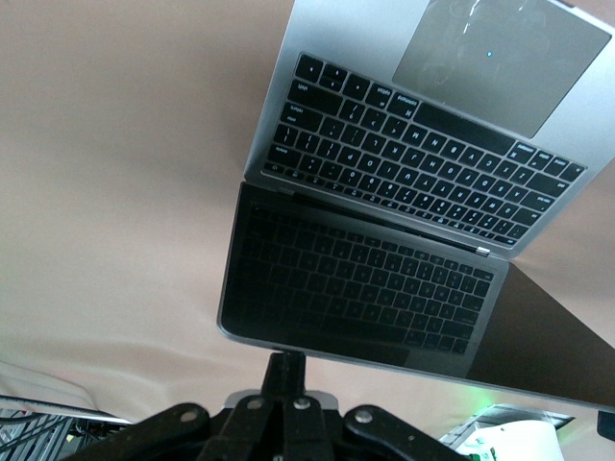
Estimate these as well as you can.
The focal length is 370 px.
(1) Range to the dark screen at column 356, row 289, in cm? Round it.
Solution: Somewhere near 28 cm.
(2) Where along the depth axis is the spot at pixel column 236, row 156, counting from the camera, in cm? Round it.
Solution: Roughly 32 cm.
(3) I'd like the distance from the camera to the spot at pixel column 326, row 424. Report lengths in cm. Round it.
Solution: 11 cm or so.
(4) Does the spot at pixel column 146, row 375 or the spot at pixel column 600, row 114 sit farther from the camera?
Solution: The spot at pixel column 146, row 375 lies farther out.
(5) What depth does the camera see the spot at pixel column 405, row 68 at, in cm? Round it.
Solution: Roughly 27 cm from the viewpoint.
(6) Give me the direct distance from the dark screen at column 356, row 289 to the spot at pixel column 405, row 68. Report lengths in cm. Round it.
Solution: I get 17 cm.
(7) 60 cm — is the spot at pixel column 425, row 278 closer than that to the camera? (Y/N)
Solution: Y.
(8) Check whether the distance from the camera to the spot at pixel column 515, row 296 is below 70 cm. (Y/N)
Solution: Y.
